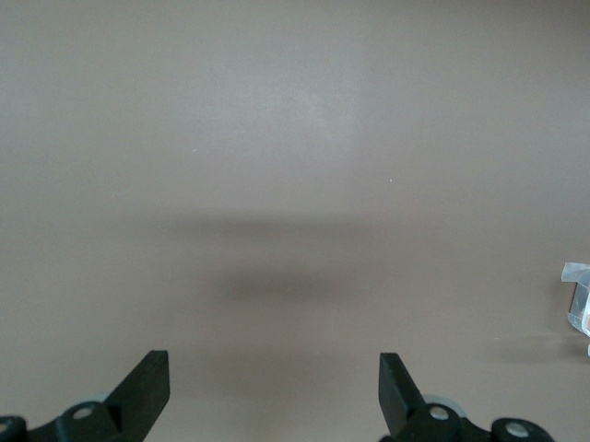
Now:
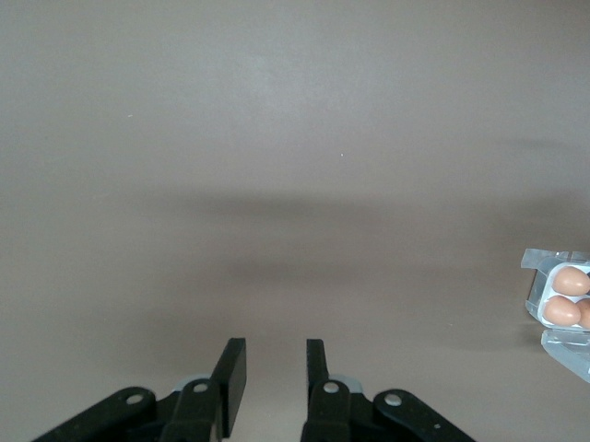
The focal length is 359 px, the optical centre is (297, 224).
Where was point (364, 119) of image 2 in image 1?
[410, 146]
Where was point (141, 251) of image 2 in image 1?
[202, 276]
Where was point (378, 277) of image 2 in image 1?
[425, 294]
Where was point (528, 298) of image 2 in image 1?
[570, 311]
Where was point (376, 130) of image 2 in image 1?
[422, 156]
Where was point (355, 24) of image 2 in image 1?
[401, 62]
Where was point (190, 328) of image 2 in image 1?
[247, 348]
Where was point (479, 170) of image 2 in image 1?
[518, 190]
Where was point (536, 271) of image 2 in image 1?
[576, 284]
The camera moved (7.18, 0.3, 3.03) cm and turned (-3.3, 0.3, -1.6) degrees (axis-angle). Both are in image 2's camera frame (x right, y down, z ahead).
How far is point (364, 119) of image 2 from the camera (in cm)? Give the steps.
Same point in image 1: (410, 146)
Lens distortion: small
With the camera's turn undone = (410, 146) rotated by (3.3, -0.3, 1.6) degrees = (412, 127)
Parallax in x = 412 - 364 = 48 px
Pixels from centre = 412 - 297 = 115 px
Depth = (focal length * move right - pixels from centre * move ahead) / parallax = (359 * 7.18 - 115 * 3.03) / 48 = (2577.62 - 348.45) / 48 = 2229.17 / 48 = 46.4 cm
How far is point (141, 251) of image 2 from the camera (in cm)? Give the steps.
Same point in image 1: (202, 276)
Lens distortion: small
With the camera's turn undone = (202, 276) rotated by (3.3, -0.3, 1.6) degrees = (199, 252)
Parallax in x = 199 - 141 = 58 px
Pixels from centre = 199 - 297 = -98 px
Depth = (focal length * move right - pixels from centre * move ahead) / parallax = (359 * 7.18 - (-98) * 3.03) / 58 = (2577.62 - (-296.94)) / 58 = 2874.56 / 58 = 49.6 cm
